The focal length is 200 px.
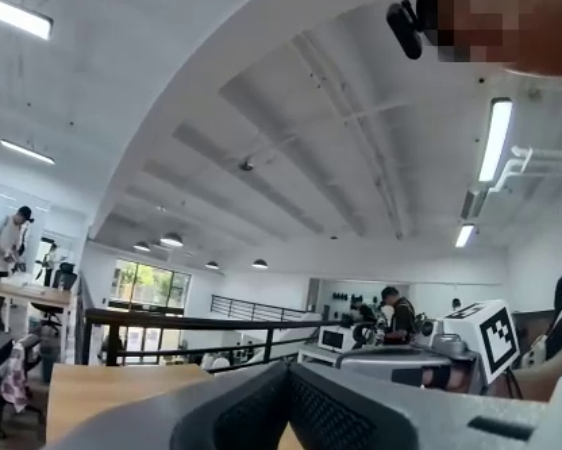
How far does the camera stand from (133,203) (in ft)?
17.926

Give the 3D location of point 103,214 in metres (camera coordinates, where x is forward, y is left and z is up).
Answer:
(3.042, 3.152, 0.324)

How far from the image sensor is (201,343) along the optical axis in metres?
7.715

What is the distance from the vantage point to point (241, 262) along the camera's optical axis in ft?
25.673

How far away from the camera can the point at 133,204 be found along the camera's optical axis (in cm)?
549.1

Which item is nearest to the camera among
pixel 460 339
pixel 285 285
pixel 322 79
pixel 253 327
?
pixel 460 339

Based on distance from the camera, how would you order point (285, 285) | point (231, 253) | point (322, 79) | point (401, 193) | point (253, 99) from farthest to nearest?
1. point (231, 253)
2. point (285, 285)
3. point (401, 193)
4. point (253, 99)
5. point (322, 79)

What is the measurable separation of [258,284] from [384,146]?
5963mm

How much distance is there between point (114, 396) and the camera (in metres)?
0.466

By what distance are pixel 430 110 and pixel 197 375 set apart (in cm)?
327.4

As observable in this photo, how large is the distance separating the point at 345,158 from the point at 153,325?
3.472 meters

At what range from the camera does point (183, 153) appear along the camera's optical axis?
12.636ft

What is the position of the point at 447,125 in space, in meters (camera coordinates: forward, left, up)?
(2.046, -1.997, 1.314)

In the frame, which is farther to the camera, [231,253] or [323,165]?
[231,253]

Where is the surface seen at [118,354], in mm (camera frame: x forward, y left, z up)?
(819, 929, -682)

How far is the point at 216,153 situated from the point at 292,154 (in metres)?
1.484

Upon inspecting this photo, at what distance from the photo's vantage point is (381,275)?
535.3 centimetres

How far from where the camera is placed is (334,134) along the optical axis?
2.967 meters

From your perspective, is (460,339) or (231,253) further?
(231,253)

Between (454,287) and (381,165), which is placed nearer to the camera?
(381,165)

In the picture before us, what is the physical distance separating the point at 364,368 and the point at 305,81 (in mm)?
2760

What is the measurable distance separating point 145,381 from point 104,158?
526.8cm

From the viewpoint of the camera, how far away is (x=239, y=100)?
2524 millimetres
